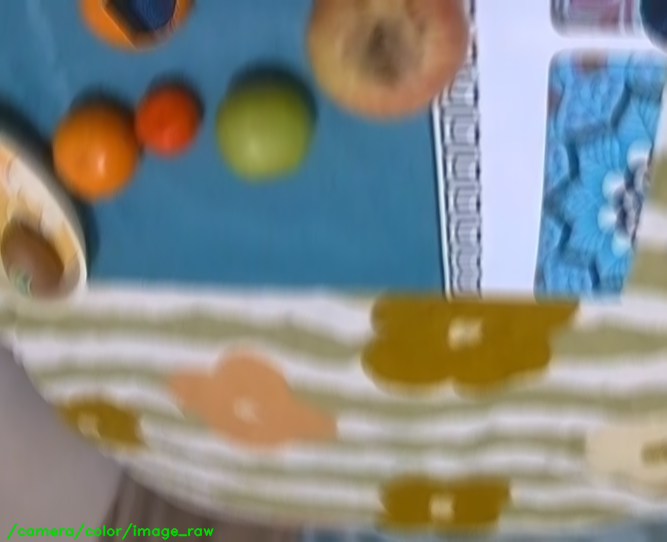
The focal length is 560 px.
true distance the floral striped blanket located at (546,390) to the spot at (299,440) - 17.1 inches
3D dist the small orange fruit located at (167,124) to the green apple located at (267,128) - 2.6 inches
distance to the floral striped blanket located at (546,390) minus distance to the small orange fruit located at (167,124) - 18.9 inches
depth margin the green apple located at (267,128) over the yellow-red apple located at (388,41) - 2.3 inches
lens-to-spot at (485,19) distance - 9.8 inches
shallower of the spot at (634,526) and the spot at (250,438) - The spot at (250,438)
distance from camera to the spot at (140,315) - 31.8 inches
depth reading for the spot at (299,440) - 38.0 inches
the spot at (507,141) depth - 11.6 inches
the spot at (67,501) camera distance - 49.8 inches
